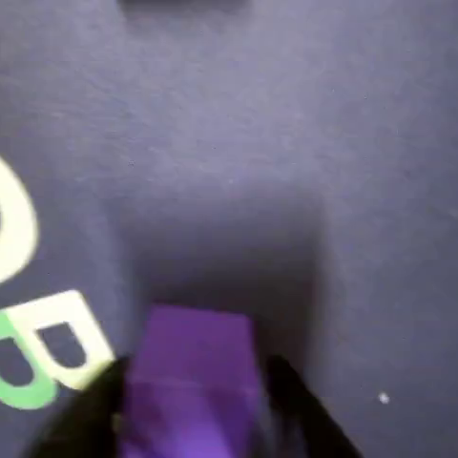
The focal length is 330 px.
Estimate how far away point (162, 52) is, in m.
0.060
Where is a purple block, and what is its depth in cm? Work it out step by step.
Position in the image: (194, 384)
Edge pixels: (128, 380), (260, 390)
Span in the image = √((260 − 128)² + (390 − 380)²) = 132 px
Real span ≈ 2.3 cm
Distance = focal length × real span ÷ span in the image = 330 × 2.3 ÷ 132 = 5.7 cm
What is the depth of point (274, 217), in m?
0.072
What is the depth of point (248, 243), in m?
0.075
